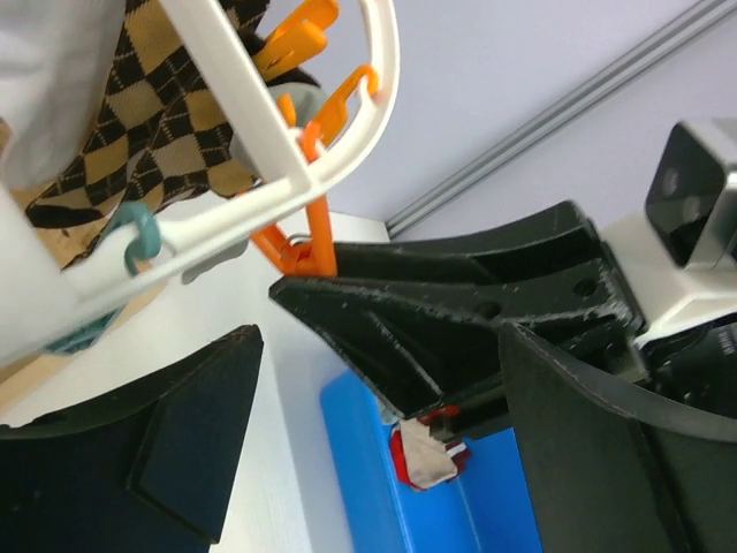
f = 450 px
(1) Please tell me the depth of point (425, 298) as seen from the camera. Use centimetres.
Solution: 16.7 cm
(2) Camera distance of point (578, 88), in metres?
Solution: 0.716 m
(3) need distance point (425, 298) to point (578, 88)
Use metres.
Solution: 0.713 m
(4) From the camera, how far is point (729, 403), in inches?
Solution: 7.0 in
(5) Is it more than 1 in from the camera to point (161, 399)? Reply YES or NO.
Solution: YES
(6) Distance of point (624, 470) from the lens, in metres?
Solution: 0.071 m
